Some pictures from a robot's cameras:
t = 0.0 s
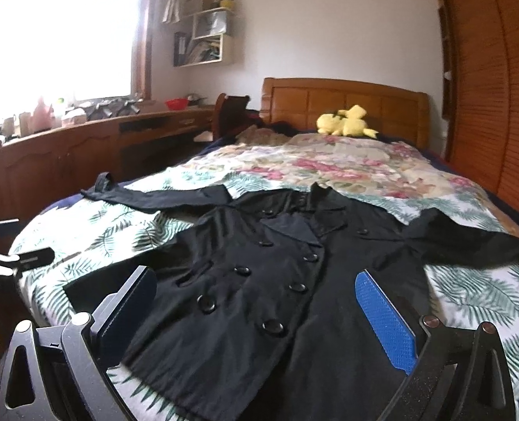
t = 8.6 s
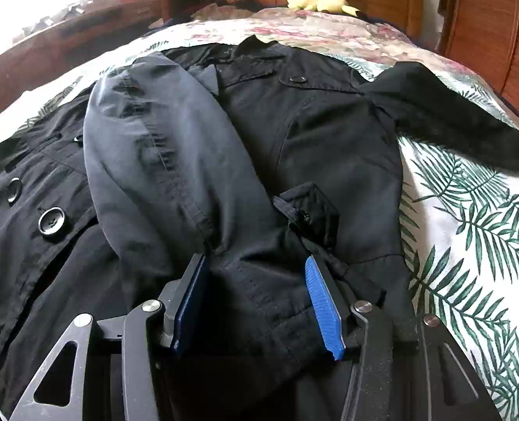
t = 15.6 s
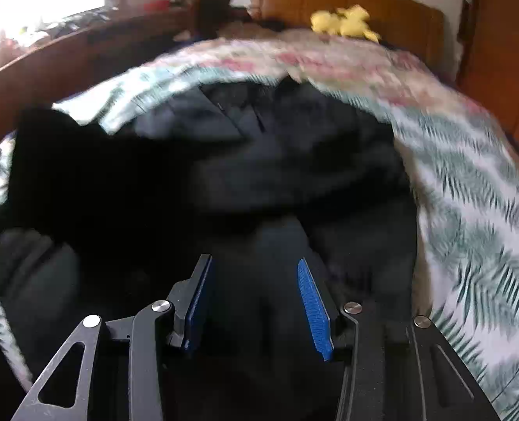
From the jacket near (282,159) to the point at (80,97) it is 0.69 m.
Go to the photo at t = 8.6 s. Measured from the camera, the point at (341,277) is 0.11 m away.
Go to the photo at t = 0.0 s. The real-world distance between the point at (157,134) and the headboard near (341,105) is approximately 1.47 m.
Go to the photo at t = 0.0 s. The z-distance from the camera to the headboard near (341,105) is 1.78 m.
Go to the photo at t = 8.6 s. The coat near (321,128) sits 0.22 m from the camera.
